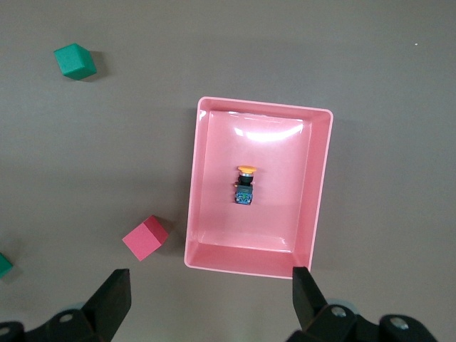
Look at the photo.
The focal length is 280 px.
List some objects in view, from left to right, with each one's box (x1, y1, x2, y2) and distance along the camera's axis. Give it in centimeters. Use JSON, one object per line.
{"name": "green cube", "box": [54, 43, 97, 81], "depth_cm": 53.5}
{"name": "pink cube", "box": [123, 216, 168, 261], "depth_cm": 55.9}
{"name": "pink plastic tray", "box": [185, 97, 333, 279], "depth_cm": 58.5}
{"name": "toy minifigure", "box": [235, 165, 256, 205], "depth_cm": 57.0}

